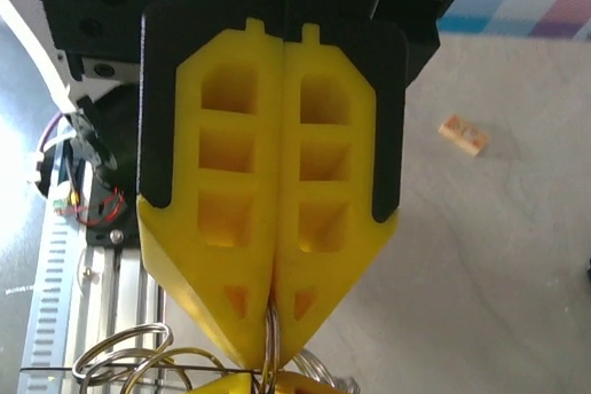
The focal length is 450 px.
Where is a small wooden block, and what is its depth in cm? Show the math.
Position in the image: (461, 131)
Edges: (445, 121), (484, 148)
Apparent size = sqrt((484 - 445)^2 + (148 - 121)^2) = 47 px
Actual size: about 6.2 cm
Distance = focal length * actual size / apparent size = 450 * 6.2 / 47 = 59.4 cm
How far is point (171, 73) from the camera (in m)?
0.079
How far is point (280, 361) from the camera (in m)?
0.085
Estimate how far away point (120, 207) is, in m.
0.508
